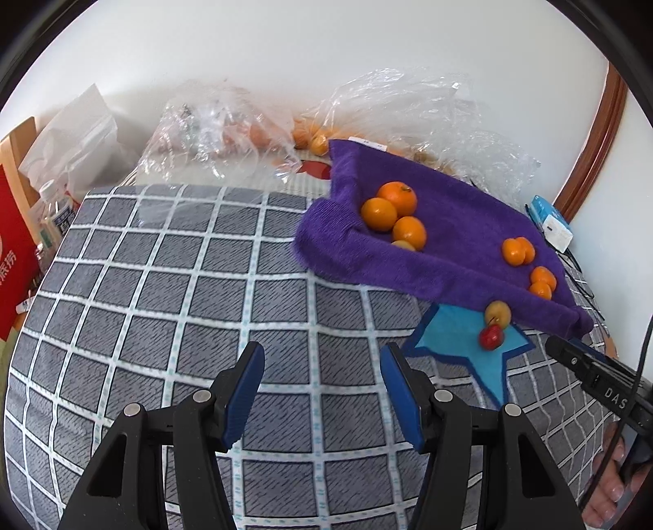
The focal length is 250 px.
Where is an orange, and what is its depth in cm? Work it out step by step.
Location: (377, 212)
Endpoints: (365, 201), (392, 227)
Size in the image = √((392 − 365)² + (227 − 201)²) = 37 px
Real size ≈ 3.3 cm
Distance = focal length × real size / size in the image = 250 × 3.3 / 37 = 22.3 cm
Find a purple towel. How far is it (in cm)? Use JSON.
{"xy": [461, 267], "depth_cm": 17.5}
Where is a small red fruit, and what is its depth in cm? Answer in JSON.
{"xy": [490, 337], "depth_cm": 16.5}
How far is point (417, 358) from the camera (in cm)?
15.7
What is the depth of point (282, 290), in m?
0.169
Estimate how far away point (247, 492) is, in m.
0.089
